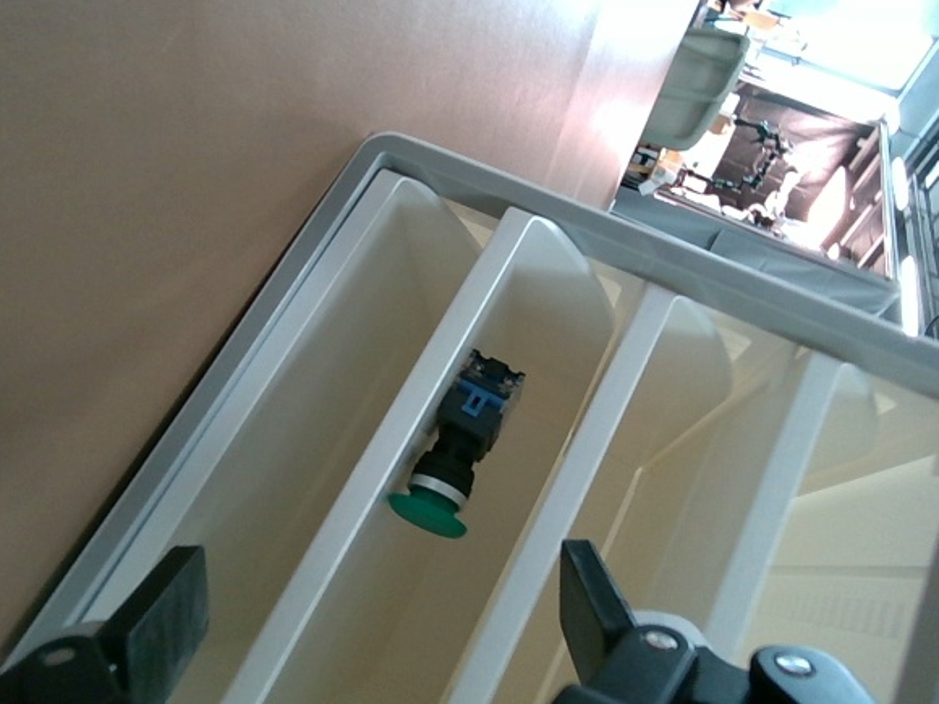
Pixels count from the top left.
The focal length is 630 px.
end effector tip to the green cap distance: 118 mm
